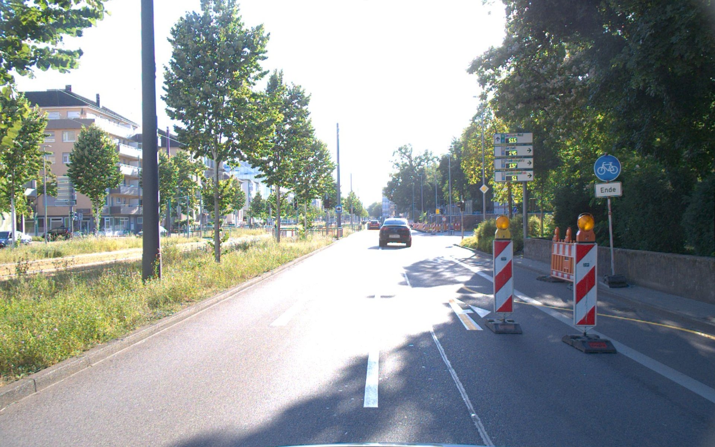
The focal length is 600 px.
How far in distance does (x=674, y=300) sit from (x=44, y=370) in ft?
34.5

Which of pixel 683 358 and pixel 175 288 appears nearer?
pixel 683 358

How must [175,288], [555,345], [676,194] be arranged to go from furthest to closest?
[676,194], [175,288], [555,345]

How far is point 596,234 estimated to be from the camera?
68.4ft

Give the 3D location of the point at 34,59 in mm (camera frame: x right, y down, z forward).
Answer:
(-3771, -1756, 6892)

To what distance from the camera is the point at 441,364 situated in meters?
6.63

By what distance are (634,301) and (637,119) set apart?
6.26 metres

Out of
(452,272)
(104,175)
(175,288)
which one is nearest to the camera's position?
(175,288)

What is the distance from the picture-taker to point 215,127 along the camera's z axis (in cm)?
1644

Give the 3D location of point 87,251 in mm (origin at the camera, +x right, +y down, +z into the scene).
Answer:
(-13666, 1471, 29765)

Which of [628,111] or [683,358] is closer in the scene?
[683,358]

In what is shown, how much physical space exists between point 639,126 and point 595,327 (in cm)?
989

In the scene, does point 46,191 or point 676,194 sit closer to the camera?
point 676,194

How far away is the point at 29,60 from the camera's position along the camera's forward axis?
270 inches

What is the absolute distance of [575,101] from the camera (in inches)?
816

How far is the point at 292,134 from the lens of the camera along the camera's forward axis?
2664cm

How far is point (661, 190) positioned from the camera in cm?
1579

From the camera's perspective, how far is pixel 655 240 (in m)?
16.3

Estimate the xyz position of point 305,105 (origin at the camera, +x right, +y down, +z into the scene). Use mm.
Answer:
(-2556, -4836, 26620)

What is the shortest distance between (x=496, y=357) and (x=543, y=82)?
686 inches

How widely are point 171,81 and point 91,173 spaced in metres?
22.3

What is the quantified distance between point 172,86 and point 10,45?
1047 cm

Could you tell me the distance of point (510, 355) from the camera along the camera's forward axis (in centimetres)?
709
